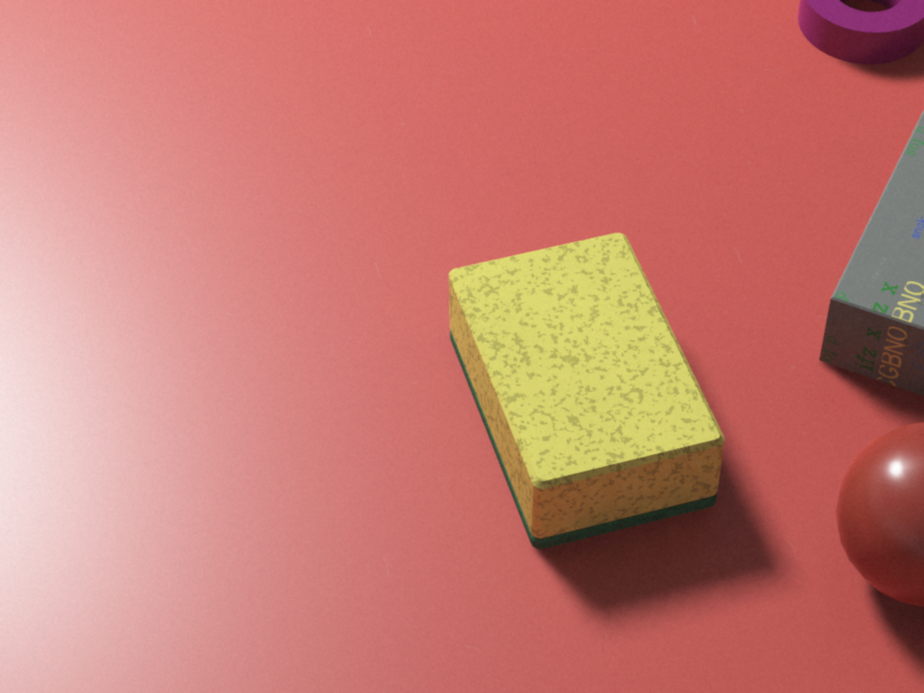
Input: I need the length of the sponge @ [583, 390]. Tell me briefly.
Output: At its longest, the sponge @ [583, 390] measures roughly 118 mm.
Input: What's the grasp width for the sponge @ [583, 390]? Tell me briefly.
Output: Measured across, the sponge @ [583, 390] comes to 81 mm.
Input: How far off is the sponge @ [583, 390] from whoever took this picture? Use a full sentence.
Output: The photo places the sponge @ [583, 390] at a depth of 789 mm.
